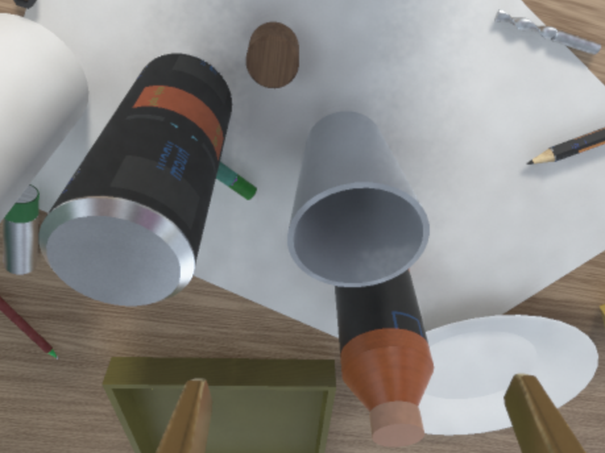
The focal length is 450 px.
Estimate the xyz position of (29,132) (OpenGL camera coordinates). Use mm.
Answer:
(-120, 41, -198)

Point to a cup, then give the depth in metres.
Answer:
(353,219), 0.266 metres

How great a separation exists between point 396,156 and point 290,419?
1.170 ft

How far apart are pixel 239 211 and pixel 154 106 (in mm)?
131

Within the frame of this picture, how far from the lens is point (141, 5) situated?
0.226 m

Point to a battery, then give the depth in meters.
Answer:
(236,182), 0.287 meters

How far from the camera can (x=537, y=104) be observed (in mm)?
263

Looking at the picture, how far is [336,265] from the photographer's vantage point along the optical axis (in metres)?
0.242

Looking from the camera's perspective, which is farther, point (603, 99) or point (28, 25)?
point (603, 99)

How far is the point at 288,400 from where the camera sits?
485mm

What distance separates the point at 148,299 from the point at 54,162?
0.168 meters

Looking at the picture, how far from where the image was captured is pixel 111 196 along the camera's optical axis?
0.473 feet

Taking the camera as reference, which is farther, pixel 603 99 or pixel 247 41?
pixel 603 99

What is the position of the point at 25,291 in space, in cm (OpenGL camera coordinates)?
(-22.6, -5.3, -36.9)

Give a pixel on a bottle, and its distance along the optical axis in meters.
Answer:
(385,356), 0.266 meters

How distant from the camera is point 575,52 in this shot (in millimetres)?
244

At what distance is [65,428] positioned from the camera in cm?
52.9

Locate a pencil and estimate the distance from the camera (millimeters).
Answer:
(591, 140), 270 millimeters

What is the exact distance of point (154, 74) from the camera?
8.57 inches

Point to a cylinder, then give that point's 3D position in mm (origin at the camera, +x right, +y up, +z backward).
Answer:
(273,55), at (-14, 83, -220)

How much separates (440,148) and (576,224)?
13.0 centimetres

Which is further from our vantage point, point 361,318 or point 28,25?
point 361,318

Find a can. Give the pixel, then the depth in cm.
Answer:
(143,187), 15.2 cm
